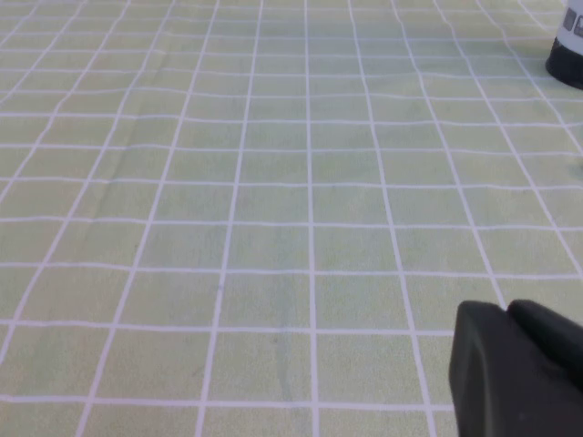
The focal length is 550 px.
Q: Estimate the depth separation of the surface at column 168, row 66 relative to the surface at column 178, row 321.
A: The depth gap between the surface at column 178, row 321 and the farther surface at column 168, row 66 is 0.216 m.
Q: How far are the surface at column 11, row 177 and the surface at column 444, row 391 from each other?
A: Measured in 3D, the distance from the surface at column 11, row 177 to the surface at column 444, row 391 is 0.311 m.
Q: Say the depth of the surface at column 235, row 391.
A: The distance from the camera to the surface at column 235, row 391 is 0.244 m.
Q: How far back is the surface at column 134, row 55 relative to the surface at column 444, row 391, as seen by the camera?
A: The depth gap between the surface at column 444, row 391 and the farther surface at column 134, row 55 is 0.276 m.
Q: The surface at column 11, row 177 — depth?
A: The picture puts the surface at column 11, row 177 at a depth of 0.381 m.
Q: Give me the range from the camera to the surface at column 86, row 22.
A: Seen from the camera, the surface at column 86, row 22 lies at a depth of 0.578 m.
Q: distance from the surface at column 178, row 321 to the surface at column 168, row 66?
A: As the crow flies, the surface at column 178, row 321 to the surface at column 168, row 66 is 0.292 m.
